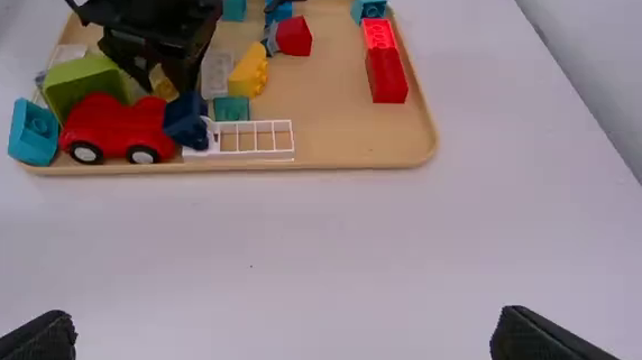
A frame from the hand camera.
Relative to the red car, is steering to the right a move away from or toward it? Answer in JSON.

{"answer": "away from"}

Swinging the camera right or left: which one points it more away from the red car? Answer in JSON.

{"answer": "right"}

